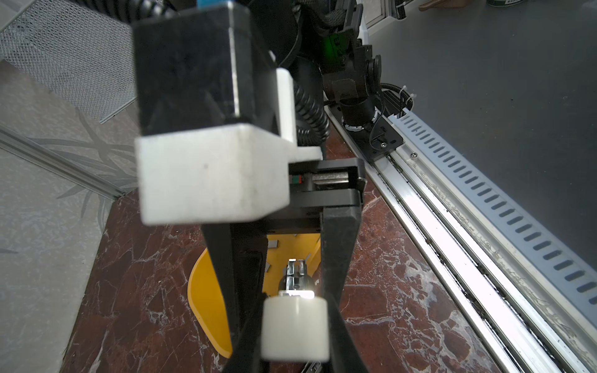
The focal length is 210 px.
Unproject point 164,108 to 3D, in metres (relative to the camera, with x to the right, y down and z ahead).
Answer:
(-0.030, -0.016, 0.047)

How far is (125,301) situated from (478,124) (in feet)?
2.432

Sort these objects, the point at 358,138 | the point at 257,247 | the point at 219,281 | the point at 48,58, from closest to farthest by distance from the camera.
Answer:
the point at 219,281, the point at 257,247, the point at 358,138, the point at 48,58

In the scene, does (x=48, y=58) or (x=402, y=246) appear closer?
(x=402, y=246)

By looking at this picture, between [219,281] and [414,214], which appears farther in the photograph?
[414,214]

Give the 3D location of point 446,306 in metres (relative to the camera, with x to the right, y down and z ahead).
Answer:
(0.175, 0.134, 0.247)

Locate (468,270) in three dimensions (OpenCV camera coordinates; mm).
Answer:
(209, 97, 256)

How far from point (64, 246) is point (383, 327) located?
0.779 metres

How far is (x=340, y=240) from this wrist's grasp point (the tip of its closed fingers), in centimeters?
3.6

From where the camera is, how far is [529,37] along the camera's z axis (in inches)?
14.94

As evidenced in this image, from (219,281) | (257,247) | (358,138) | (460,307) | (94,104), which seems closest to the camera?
(219,281)

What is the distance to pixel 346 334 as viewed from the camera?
6.9cm

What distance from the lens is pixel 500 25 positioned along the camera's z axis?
0.422 metres

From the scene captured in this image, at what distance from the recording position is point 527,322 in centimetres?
21.9

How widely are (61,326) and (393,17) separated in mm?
1101

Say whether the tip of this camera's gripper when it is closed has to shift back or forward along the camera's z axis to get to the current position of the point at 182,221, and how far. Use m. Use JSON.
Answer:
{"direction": "back", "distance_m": 0.042}

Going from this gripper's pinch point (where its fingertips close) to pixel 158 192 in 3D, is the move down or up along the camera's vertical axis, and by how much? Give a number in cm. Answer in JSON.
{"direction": "up", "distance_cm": 4.9}

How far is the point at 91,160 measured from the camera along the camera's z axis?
642 millimetres

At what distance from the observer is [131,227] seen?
569 mm

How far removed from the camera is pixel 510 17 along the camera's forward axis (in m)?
0.421

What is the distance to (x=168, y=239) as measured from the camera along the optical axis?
1.608ft

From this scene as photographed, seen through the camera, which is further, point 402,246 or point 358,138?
point 358,138

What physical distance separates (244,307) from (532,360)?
0.945ft

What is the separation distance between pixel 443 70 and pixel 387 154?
21.4cm

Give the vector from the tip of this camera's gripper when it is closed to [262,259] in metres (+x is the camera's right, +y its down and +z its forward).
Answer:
(-0.025, 0.001, 0.062)

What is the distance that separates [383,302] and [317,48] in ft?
0.933

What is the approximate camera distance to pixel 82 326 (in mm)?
458
